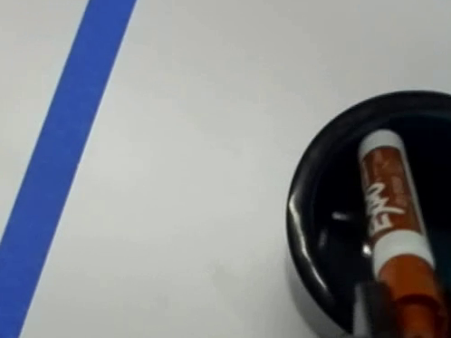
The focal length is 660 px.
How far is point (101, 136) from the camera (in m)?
0.336
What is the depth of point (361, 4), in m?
0.359
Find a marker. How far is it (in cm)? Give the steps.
Position in the image: (402, 254)
Edges: (371, 252), (427, 238)
Size in pixels = √((427 - 371)² + (252 - 238)²) = 58 px
True size ≈ 1.6 cm
Depth = focal length · true size / size in pixels = 660 · 1.6 / 58 = 18.2 cm
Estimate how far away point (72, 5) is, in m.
0.348
